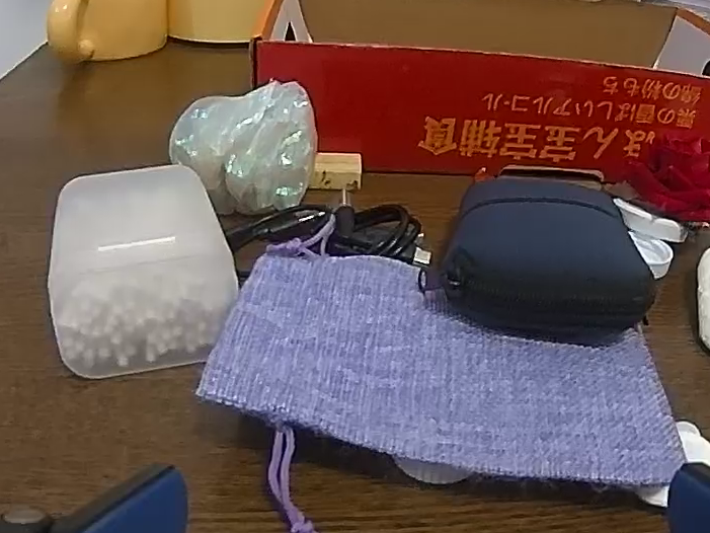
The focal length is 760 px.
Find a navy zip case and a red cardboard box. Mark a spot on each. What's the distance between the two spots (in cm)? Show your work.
Navy zip case: at (545, 254), depth ≈ 24.7 cm
Red cardboard box: at (536, 113), depth ≈ 38.8 cm
Gap across the image ≈ 8.1 cm
Depth gap = 38.8 - 24.7 = 14.1 cm
Distance = √(gap across the image² + depth gap²) = √(8.1² + 14.1²) = 16.3 cm
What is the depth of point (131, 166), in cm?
39.1
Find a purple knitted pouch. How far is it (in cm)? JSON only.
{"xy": [435, 377], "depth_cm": 22.8}
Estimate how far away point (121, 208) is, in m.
0.263
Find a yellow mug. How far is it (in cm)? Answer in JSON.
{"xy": [110, 6], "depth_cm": 53.2}
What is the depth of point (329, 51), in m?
0.358
